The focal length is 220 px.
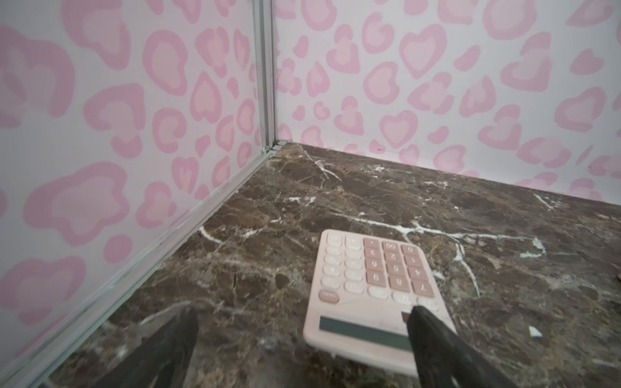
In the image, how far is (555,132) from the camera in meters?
0.375

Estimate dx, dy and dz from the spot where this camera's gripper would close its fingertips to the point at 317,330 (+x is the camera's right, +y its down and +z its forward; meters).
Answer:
(0.012, 0.040, 0.061)

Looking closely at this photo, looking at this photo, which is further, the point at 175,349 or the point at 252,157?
the point at 252,157

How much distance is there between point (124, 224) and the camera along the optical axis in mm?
279

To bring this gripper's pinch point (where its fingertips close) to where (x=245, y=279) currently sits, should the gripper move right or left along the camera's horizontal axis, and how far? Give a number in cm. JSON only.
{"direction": "left", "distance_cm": 5.9}

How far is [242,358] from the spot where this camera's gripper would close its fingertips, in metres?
0.119

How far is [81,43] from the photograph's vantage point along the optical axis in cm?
20.7

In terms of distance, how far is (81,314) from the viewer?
9.68 inches

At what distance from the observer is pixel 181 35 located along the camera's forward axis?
0.300 meters

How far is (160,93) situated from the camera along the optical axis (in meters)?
0.288

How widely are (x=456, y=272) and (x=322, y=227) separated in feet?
0.527

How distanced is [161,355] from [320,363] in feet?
0.469

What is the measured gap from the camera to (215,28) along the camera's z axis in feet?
1.143

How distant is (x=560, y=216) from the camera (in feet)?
1.087

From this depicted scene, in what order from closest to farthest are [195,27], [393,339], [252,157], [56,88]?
[393,339], [56,88], [195,27], [252,157]

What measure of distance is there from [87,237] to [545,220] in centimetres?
60.9

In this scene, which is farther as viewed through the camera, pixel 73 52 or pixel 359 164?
pixel 359 164

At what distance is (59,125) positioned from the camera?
0.205 meters

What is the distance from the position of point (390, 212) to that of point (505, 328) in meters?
0.163

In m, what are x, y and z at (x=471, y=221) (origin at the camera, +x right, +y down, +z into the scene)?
(0.246, 0.038, 0.316)

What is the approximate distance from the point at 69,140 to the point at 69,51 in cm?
7.7

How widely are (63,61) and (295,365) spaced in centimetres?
32.3

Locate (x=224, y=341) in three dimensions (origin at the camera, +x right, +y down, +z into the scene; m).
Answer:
(-0.066, 0.117, 0.184)

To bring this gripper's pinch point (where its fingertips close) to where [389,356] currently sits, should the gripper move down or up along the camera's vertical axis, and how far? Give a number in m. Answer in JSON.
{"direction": "down", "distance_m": 0.049}

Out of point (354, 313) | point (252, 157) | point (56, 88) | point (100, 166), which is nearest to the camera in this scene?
point (354, 313)

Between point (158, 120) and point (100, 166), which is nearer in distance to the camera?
point (100, 166)

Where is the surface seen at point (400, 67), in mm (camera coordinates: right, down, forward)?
(185, -222, 407)
